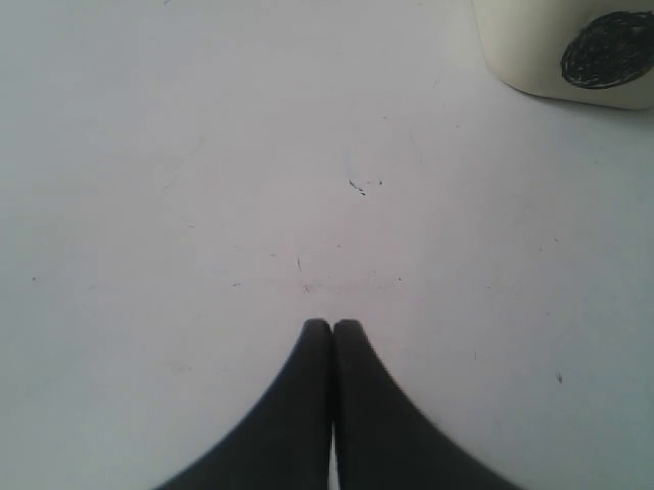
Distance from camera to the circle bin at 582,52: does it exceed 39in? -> nope
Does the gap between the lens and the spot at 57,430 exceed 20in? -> nope
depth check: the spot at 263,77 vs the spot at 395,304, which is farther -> the spot at 263,77
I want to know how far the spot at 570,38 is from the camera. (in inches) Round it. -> 16in
